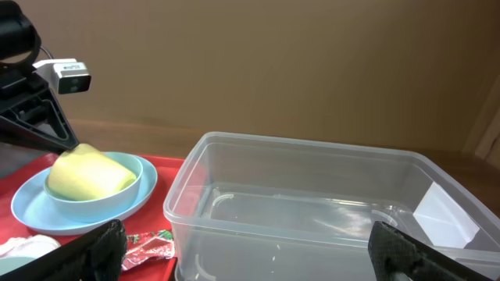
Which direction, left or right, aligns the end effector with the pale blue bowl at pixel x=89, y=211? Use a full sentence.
Horizontally, the pale blue bowl at pixel x=89, y=211 is offset from the gripper to the left.

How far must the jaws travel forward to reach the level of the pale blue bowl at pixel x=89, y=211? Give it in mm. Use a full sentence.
Moving straight along its axis, the tool tip reaches the level of the pale blue bowl at pixel x=89, y=211 after 175 millimetres.

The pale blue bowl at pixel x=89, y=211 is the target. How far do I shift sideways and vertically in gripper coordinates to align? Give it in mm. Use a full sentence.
The in-plane displacement from the gripper axis to the pale blue bowl at pixel x=89, y=211 amounts to 199 millimetres left and 140 millimetres down.

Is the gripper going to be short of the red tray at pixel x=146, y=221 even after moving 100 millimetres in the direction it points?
Yes

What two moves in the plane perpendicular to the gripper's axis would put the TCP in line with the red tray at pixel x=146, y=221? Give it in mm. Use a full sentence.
To line the gripper up with the red tray at pixel x=146, y=221 in its own frame, it should move 136 millimetres left and 168 millimetres down.

